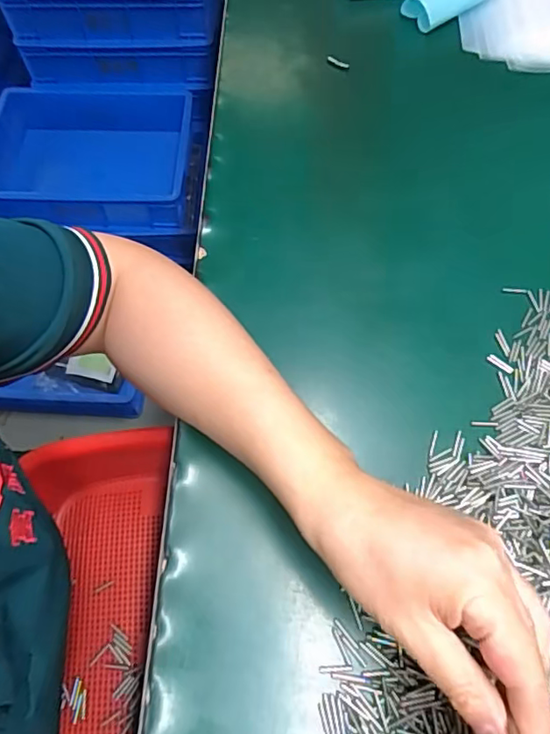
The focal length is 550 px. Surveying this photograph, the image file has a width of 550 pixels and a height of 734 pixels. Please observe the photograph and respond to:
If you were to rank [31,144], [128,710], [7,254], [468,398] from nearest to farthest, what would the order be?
[7,254], [468,398], [128,710], [31,144]

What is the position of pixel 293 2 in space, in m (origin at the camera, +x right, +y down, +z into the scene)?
(0.020, -0.392, 0.544)

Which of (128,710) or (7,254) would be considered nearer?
(7,254)

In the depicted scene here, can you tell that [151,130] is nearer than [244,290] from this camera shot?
No

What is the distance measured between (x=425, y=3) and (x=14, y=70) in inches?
50.18

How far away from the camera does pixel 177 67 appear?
1.05 meters

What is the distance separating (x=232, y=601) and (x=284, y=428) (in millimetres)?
108

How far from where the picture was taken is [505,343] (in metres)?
0.39

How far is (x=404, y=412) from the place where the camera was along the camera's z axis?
367 millimetres

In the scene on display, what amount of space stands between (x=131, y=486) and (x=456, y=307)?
0.30m

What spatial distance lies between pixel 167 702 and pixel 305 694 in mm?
70

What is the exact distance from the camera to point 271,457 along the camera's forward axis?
0.931 ft

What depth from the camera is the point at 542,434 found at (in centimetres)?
35.9

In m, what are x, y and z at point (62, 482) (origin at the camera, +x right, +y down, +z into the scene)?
(-0.170, 0.089, 0.444)

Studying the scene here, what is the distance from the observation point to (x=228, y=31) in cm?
53.1

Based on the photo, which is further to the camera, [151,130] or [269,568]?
[151,130]

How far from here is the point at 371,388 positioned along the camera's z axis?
37.3 centimetres

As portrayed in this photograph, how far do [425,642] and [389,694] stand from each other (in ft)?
0.27

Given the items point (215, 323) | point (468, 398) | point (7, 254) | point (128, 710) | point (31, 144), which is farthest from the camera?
point (31, 144)

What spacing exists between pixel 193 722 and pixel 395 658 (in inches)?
4.23

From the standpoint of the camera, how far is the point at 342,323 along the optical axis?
0.39m

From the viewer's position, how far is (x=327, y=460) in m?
0.28

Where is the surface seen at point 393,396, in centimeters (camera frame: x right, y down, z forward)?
(7.8, 1.7, 37.2)
